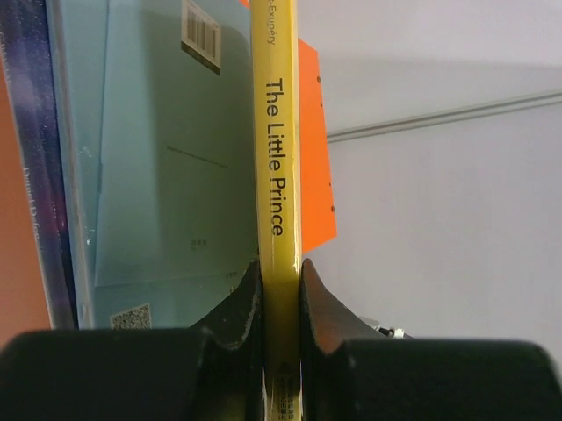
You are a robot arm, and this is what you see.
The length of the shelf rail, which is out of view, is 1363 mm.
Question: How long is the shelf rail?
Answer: The shelf rail is 1363 mm long.

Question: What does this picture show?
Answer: A dark gripper is holding a thin yellow book by its spine, with other books or folders in blue and orange behind it.

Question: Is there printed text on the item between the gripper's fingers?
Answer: Yes, there is text printed on it.

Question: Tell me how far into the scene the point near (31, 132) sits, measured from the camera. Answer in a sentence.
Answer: The point near (31, 132) appears at a camera distance of 13.3 centimetres.

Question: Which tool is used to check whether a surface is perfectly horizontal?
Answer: A spirit level

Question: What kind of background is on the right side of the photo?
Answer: A plain, pale grey surface

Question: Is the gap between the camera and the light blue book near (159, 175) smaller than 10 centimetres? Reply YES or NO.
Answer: NO

